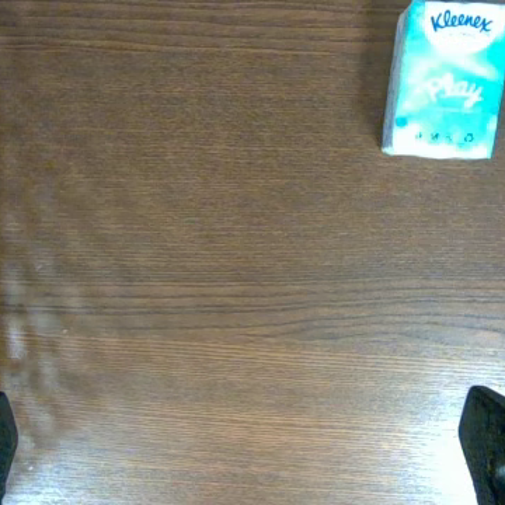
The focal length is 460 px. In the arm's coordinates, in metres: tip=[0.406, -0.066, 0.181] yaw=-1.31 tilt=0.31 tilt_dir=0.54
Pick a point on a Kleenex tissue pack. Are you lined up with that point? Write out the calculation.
Kleenex tissue pack: pixel (453, 35)
Spot straight below the gripper: (266, 259)
Error right in the picture ≈ 0.091 m
Error up in the picture ≈ 0.122 m
Picture right, in the arm's axes = (cos(yaw), sin(yaw)) = (cos(-1.31), sin(-1.31)) = (0.258, -0.966)
Picture up, in the arm's axes = (-sin(yaw), cos(yaw)) = (0.966, 0.258)
Move = error right · picture right + error up · picture up = 0.091 · (0.258, -0.966) + 0.122 · (0.966, 0.258) = (0.141, -0.056) m
New position = tip + move = (0.406, -0.066) + (0.141, -0.056) = (0.547, -0.122) m
Distance to move = √(0.141² + (-0.056)²) = 0.152 m
Lined up (within 0.02 m)? 0.152 ≥ 0.02, so no
